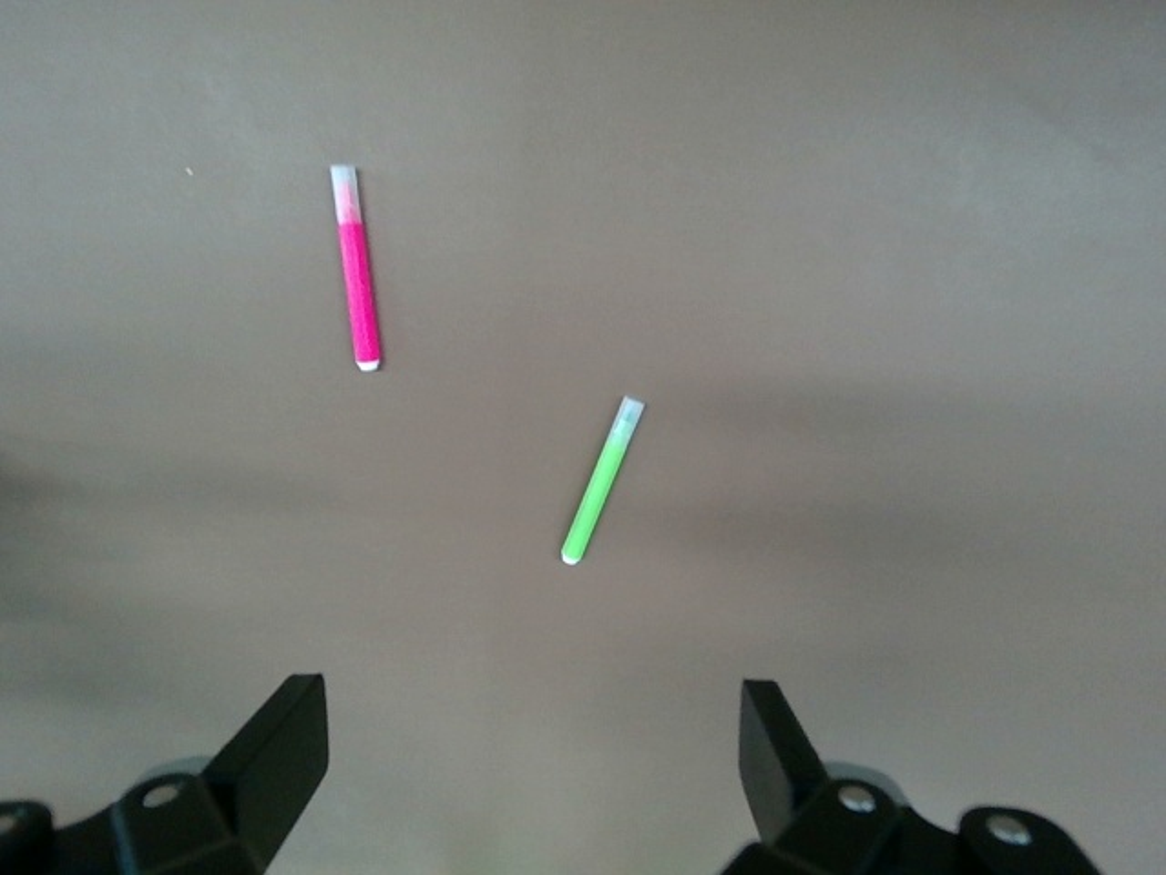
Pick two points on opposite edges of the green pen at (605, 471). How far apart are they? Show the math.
True size ~ 13.4 cm
Opposite edges: (568, 564), (634, 400)
Size in the image = sqrt((634 - 568)**2 + (564 - 400)**2) = 177 px
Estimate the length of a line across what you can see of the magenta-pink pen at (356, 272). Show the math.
True size ~ 13.4 cm
Opposite edges: (342, 167), (370, 371)
Size in the image = sqrt((370 - 342)**2 + (371 - 167)**2) = 206 px
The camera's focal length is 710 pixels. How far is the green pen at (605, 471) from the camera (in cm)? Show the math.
Distance from the camera = focal length * true size / size in the image = 710 * 13.4 / 177 = 53.8 cm
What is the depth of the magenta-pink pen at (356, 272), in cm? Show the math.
Distance from the camera = focal length * true size / size in the image = 710 * 13.4 / 206 = 46.2 cm
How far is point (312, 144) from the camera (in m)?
0.454
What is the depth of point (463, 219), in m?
0.469
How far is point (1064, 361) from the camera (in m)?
0.505
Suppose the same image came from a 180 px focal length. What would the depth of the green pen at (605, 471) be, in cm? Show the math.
Distance from the camera = focal length * true size / size in the image = 180 * 13.4 / 177 = 13.6 cm
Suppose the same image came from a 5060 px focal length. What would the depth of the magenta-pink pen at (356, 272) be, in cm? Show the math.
Distance from the camera = focal length * true size / size in the image = 5060 * 13.4 / 206 = 329.1 cm
